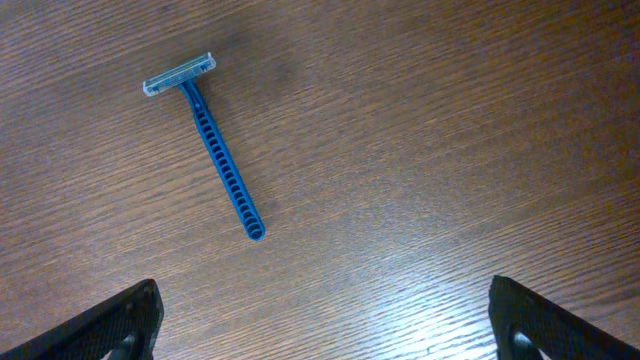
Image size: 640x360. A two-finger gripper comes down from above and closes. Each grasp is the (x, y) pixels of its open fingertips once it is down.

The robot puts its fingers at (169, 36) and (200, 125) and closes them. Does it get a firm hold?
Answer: Yes

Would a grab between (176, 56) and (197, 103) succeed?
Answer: Yes

